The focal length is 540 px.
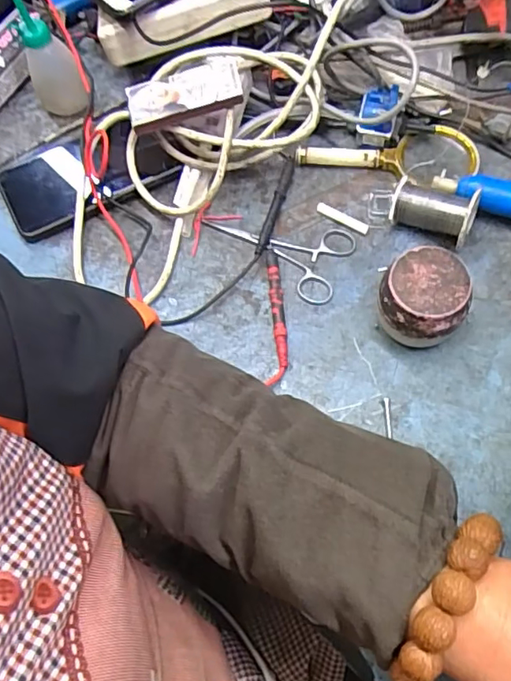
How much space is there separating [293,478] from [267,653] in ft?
0.93

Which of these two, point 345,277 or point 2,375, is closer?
point 2,375

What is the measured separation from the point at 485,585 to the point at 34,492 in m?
0.21

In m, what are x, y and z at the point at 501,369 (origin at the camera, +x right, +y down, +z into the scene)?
(0.184, 0.022, 0.393)

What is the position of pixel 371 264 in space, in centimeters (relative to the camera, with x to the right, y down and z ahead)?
(9.4, -6.0, 44.1)

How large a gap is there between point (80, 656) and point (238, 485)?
0.10m

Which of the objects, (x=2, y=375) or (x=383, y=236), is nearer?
(x=2, y=375)

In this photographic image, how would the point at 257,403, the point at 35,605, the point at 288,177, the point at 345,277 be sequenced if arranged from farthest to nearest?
the point at 288,177 > the point at 345,277 > the point at 257,403 > the point at 35,605

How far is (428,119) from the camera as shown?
49.0cm

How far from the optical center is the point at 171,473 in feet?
0.94

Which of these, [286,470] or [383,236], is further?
[383,236]

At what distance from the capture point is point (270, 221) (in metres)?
0.46

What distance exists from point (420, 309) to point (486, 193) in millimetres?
139

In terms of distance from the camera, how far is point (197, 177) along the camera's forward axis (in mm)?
482

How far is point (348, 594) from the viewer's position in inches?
9.25

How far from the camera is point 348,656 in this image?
0.32 metres

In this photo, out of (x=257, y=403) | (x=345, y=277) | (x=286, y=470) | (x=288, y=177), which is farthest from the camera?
(x=288, y=177)

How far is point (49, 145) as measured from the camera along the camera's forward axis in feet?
1.67

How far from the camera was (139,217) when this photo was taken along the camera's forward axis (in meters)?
0.47

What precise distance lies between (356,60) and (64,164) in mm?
271

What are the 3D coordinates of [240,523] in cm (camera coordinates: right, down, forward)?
(-0.7, 9.4, 26.8)

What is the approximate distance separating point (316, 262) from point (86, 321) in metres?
0.21

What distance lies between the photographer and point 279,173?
1.598ft
